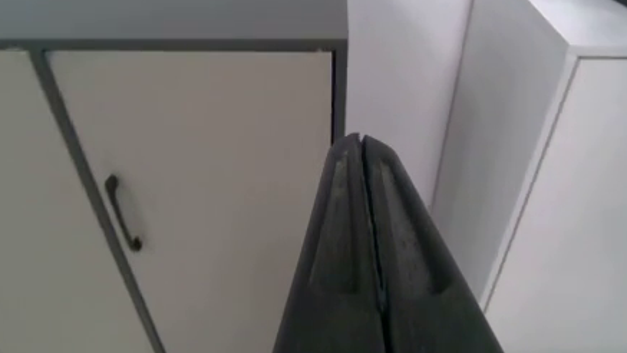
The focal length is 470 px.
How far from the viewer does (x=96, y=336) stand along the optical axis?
643 mm

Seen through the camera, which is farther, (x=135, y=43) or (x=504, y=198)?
(x=504, y=198)

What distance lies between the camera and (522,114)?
1.437 feet

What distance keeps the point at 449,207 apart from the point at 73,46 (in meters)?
0.517

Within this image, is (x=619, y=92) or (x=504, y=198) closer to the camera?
(x=619, y=92)

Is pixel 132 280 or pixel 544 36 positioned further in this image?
pixel 132 280

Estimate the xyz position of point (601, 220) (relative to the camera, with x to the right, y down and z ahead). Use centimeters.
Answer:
(28.0, 4.3, 46.2)

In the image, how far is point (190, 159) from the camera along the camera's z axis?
43.3 cm

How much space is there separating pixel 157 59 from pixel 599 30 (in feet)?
1.128

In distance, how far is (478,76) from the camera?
0.562m

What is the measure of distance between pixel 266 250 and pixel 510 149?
267 millimetres

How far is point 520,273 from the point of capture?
519 mm

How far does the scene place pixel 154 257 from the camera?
526mm

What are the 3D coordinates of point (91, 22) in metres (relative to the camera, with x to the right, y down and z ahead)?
(-0.183, -0.126, 0.392)

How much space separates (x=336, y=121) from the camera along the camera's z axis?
1.311 feet

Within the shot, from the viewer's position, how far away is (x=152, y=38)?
0.365 metres

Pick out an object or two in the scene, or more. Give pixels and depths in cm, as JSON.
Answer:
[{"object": "handles", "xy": [119, 213], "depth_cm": 46.9}]

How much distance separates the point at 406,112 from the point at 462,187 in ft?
0.466
